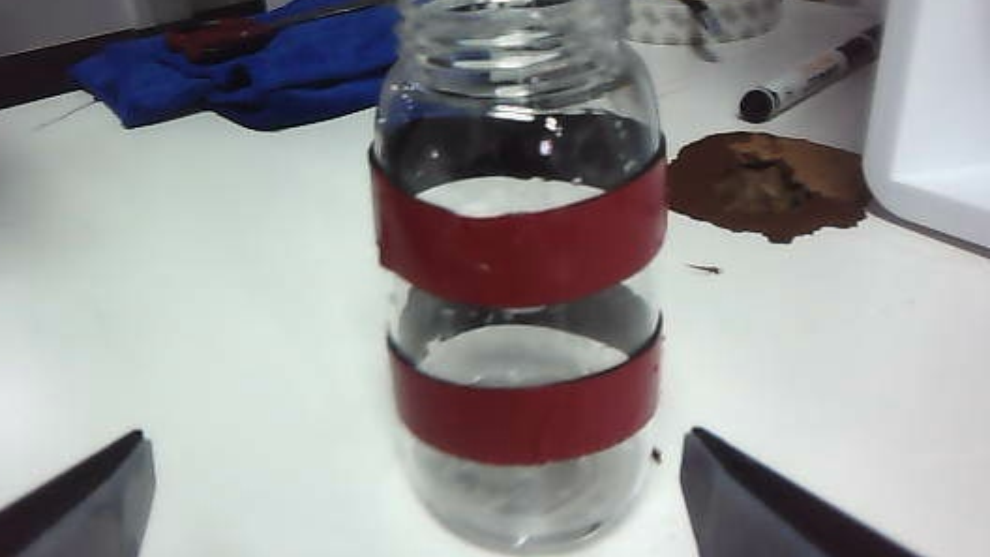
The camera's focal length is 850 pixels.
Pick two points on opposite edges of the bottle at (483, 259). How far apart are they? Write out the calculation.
True span ≈ 5.4 cm
Opposite edges: (387, 268), (658, 244)
Span in the image = sqrt((658 - 387)^2 + (268 - 244)^2) = 272 px
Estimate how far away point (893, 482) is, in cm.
21.8
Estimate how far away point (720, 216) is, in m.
0.34
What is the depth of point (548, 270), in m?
0.15
